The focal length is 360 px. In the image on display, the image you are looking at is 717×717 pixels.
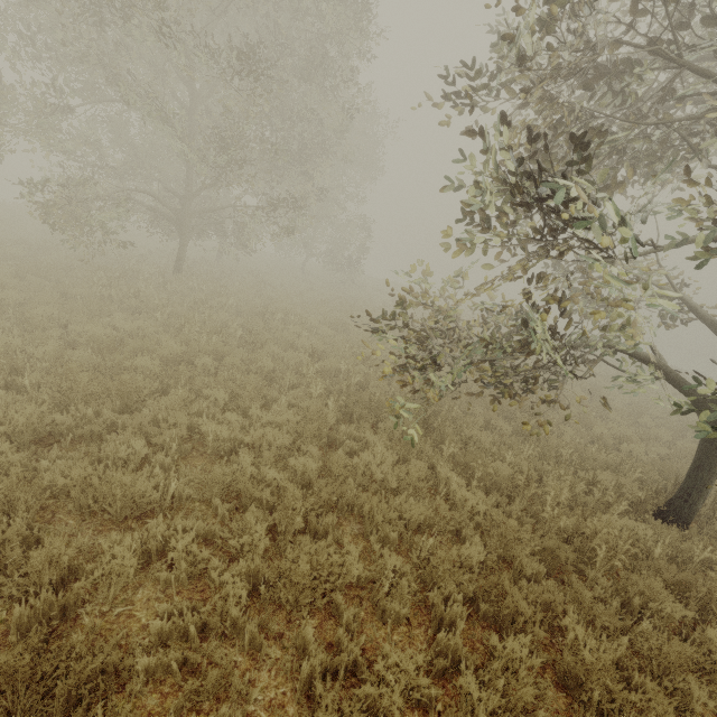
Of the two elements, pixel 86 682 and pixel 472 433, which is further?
pixel 472 433

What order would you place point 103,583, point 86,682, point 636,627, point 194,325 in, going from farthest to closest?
point 194,325 > point 636,627 > point 103,583 > point 86,682

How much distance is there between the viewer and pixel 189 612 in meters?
3.19

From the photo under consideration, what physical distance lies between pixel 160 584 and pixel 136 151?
664 inches

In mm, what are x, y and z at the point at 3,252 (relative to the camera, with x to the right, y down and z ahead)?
(-11869, -3544, 12000)

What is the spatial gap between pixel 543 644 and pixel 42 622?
507 cm

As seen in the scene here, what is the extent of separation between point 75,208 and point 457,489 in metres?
13.4

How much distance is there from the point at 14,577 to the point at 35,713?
3.30 ft

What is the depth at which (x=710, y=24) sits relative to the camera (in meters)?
4.50

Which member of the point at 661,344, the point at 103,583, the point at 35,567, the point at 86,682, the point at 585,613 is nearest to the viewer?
the point at 86,682

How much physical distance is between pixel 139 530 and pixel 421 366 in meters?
4.14

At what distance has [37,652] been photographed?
9.50 ft

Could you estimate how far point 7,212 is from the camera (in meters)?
18.6

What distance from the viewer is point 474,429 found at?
26.2ft

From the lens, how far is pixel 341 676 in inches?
118

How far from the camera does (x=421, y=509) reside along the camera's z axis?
505 centimetres

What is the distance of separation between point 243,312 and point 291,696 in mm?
11419

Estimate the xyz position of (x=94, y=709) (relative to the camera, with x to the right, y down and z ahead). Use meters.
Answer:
(-1.97, 2.63, 2.68)

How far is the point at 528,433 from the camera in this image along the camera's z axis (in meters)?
8.55

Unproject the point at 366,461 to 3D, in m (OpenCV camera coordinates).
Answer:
(0.14, 1.66, 5.79)

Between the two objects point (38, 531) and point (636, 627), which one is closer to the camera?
point (38, 531)

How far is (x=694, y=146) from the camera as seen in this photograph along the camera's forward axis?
5.10 m
